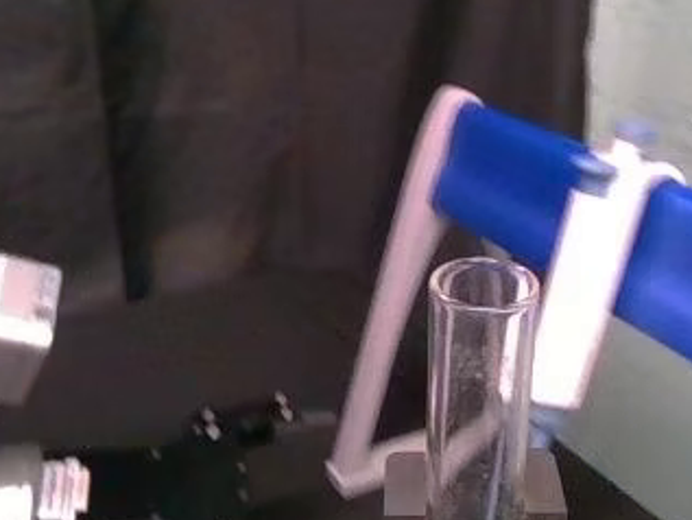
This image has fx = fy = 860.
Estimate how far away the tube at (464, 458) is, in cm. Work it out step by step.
Real span ≈ 1.5 cm
Endpoints: (426, 458), (522, 459)
Span in pixels = √((522 - 426)² + (459 - 458)²) = 96 px
Depth = focal length · real span / span in pixels = 860 · 1.5 / 96 = 13.4 cm
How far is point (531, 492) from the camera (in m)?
0.14
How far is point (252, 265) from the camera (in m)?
0.90
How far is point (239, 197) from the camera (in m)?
0.86
